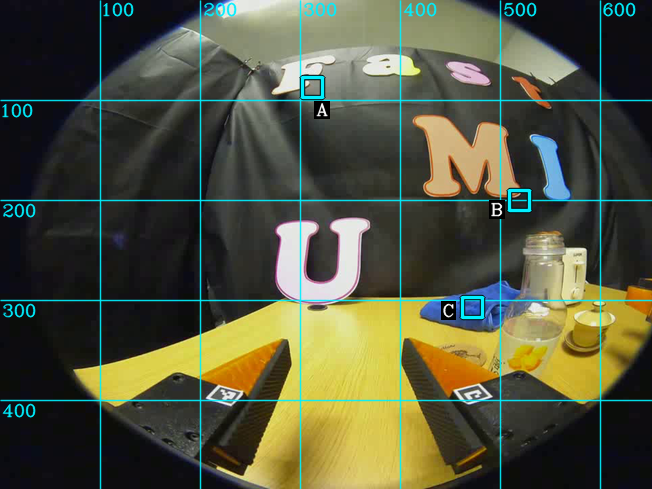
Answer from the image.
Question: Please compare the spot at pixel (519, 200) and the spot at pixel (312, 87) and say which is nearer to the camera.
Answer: The spot at pixel (519, 200)

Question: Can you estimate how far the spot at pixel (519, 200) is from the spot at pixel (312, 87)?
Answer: Approx. 957 mm

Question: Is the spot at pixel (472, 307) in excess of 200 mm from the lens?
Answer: Yes

